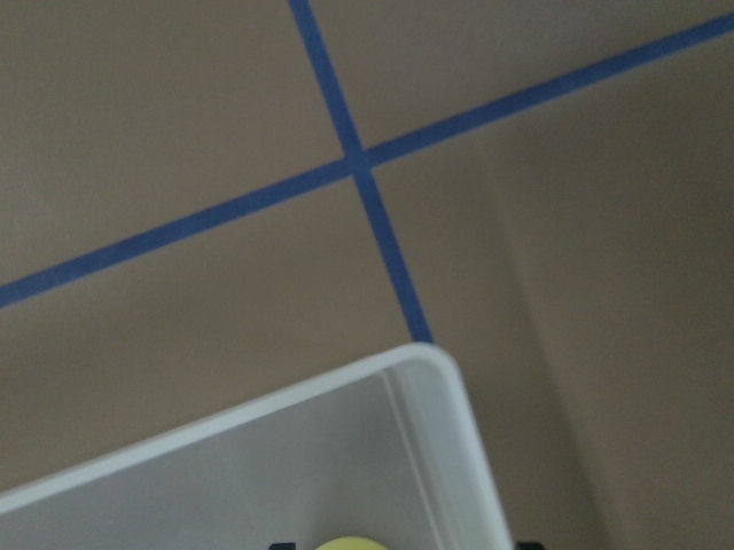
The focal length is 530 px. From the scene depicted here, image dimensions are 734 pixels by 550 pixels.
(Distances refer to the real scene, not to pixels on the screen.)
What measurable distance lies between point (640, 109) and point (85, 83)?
279 millimetres

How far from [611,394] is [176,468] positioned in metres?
0.215

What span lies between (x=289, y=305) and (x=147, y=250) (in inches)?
2.88

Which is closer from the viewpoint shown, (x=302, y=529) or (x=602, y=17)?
(x=302, y=529)

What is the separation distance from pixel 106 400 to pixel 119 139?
0.125 meters

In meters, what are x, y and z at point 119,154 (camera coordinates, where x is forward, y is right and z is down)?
(0.257, -0.120, -0.060)

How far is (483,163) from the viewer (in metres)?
0.269

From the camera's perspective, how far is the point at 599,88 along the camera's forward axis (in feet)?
0.905

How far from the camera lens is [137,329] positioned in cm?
25.4

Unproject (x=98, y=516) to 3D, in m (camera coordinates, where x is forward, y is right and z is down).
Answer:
(0.249, -0.126, 0.112)

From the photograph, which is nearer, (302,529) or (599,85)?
(302,529)

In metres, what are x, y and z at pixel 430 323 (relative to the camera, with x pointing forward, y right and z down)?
(0.260, 0.031, 0.022)

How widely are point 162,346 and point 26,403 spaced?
0.218 feet

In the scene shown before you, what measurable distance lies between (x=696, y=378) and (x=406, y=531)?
164 mm

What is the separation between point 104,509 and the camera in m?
0.249

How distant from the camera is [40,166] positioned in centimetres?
25.4

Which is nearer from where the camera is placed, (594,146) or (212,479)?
(212,479)

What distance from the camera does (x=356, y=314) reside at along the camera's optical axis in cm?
25.8

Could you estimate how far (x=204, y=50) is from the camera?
26.2cm

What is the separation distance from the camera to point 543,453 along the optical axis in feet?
0.858

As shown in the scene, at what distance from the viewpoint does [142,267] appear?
256 mm
